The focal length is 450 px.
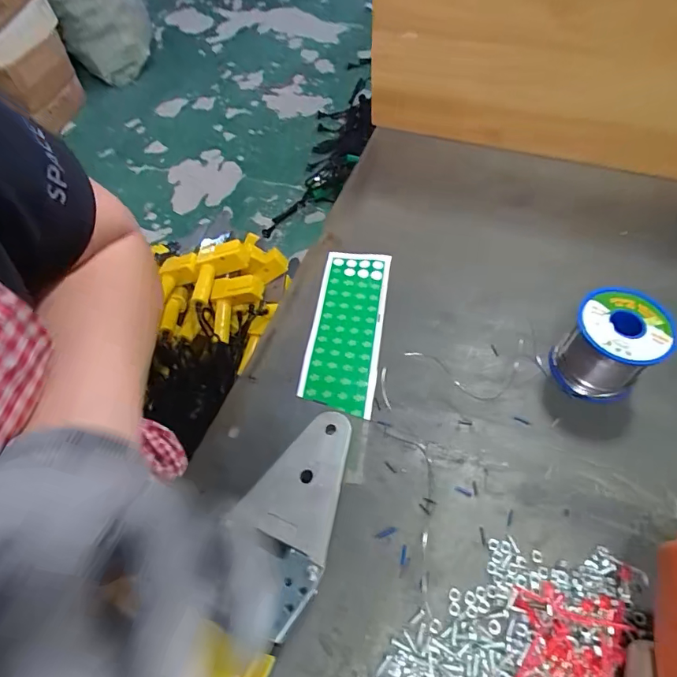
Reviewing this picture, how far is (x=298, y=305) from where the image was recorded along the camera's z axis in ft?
1.39

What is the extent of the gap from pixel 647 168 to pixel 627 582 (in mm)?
481

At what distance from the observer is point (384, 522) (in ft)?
1.02

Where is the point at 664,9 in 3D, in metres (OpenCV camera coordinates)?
(0.295, -0.298, 0.395)

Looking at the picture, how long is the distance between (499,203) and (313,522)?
1.299 feet

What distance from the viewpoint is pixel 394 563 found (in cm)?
29.7

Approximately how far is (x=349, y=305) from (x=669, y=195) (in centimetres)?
38.6

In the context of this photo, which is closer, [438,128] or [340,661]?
[340,661]

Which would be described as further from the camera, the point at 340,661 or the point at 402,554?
the point at 402,554

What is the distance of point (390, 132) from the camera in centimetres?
58.1

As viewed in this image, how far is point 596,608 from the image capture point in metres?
0.27

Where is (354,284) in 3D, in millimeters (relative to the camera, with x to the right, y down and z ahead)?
(15, -51, 430)

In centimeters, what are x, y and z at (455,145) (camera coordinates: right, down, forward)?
(15.0, -24.6, 56.5)

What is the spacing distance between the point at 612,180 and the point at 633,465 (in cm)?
34.9

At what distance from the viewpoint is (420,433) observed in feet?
1.13

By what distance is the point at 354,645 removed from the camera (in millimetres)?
274

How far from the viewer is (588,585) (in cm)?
28.1

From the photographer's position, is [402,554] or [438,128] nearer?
[402,554]

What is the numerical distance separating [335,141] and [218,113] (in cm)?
75.9

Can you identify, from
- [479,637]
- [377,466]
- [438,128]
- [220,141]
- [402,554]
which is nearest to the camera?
[479,637]

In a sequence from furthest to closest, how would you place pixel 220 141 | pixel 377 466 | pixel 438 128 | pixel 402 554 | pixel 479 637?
pixel 220 141 → pixel 438 128 → pixel 377 466 → pixel 402 554 → pixel 479 637

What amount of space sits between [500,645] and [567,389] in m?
0.19

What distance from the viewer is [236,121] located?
232.1 cm
